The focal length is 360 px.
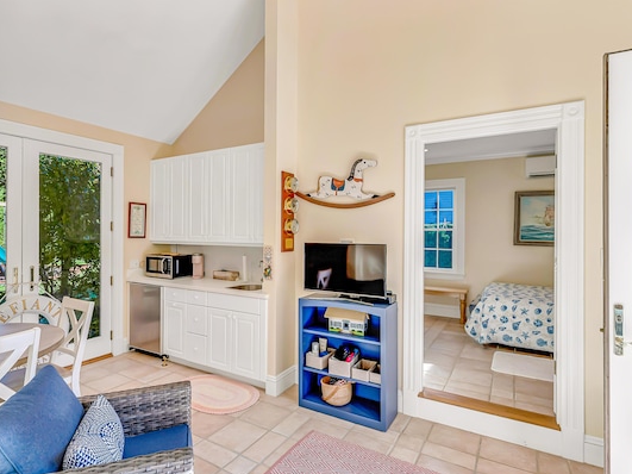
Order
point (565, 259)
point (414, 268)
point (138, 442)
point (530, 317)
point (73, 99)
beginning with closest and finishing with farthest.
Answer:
point (138, 442) < point (565, 259) < point (414, 268) < point (73, 99) < point (530, 317)

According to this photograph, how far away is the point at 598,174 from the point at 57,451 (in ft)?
10.0

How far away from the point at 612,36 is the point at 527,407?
260 cm

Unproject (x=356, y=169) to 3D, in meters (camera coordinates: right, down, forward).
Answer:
(0.33, -0.56, 3.01)

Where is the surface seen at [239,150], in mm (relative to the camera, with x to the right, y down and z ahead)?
(-772, -868, 3557)

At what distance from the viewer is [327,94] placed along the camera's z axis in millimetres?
3222

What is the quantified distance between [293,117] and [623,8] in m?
2.34

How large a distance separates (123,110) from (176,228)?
1388 mm

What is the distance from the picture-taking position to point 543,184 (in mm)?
5076

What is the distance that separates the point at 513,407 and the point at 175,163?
3.97m

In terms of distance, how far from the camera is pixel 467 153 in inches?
205

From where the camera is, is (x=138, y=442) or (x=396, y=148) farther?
(x=396, y=148)

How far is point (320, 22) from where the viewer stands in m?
3.25

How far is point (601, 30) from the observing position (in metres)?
2.26

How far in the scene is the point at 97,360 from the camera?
379 cm

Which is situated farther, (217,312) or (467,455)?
(217,312)

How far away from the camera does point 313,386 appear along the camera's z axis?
3.12m

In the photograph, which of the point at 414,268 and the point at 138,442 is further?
the point at 414,268

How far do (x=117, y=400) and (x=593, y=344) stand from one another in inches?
108

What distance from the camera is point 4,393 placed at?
177cm

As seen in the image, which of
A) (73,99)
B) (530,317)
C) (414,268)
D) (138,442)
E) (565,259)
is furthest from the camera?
(530,317)

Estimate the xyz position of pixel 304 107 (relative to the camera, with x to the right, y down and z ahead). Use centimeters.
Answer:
(-12, -121, 335)

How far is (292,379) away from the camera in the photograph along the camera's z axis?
3348 millimetres
